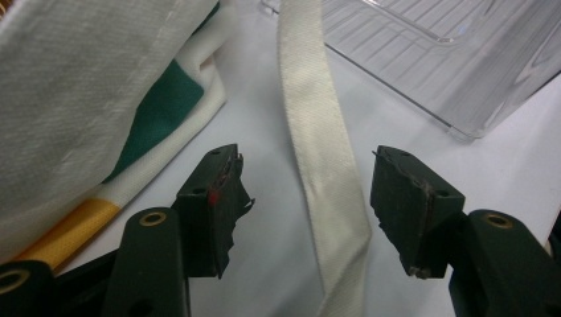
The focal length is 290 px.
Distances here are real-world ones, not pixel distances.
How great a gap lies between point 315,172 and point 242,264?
4.6cm

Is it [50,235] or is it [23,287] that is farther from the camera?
[50,235]

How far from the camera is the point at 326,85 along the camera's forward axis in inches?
4.87

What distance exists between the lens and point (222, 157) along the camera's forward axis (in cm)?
9.0

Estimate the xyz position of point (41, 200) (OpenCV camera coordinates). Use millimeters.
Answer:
(-55, 9, 65)

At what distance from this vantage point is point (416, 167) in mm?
81

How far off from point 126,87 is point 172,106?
4.7 centimetres

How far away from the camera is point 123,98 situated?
0.068m

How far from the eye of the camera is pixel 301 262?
109 millimetres

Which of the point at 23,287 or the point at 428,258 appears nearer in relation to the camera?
the point at 23,287

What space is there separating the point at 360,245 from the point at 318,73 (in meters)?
0.072

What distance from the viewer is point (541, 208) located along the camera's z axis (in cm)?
12.7

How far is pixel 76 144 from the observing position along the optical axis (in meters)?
0.063

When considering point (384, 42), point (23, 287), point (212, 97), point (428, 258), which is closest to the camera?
point (23, 287)

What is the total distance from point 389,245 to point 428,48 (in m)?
0.132

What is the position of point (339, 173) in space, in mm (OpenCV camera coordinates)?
(24, 6, 117)

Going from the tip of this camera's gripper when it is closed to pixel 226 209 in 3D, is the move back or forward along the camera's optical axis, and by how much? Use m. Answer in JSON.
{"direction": "back", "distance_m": 0.033}

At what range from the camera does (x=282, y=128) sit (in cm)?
14.0

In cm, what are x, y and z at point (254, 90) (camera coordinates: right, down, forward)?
(-1.4, -3.6, 15.1)

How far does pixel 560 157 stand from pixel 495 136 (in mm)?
31

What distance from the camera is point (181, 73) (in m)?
0.106

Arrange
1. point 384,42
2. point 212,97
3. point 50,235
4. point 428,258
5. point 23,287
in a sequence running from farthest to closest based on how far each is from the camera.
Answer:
1. point 384,42
2. point 212,97
3. point 50,235
4. point 428,258
5. point 23,287

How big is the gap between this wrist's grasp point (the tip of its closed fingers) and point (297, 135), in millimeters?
20

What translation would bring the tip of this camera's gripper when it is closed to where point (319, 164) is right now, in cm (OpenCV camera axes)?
(0.7, -0.5, 0.7)

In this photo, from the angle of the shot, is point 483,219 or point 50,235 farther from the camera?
point 50,235

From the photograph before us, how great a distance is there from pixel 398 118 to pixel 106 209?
138 millimetres

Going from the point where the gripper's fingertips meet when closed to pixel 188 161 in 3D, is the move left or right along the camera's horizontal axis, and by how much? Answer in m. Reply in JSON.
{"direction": "left", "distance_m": 0.051}
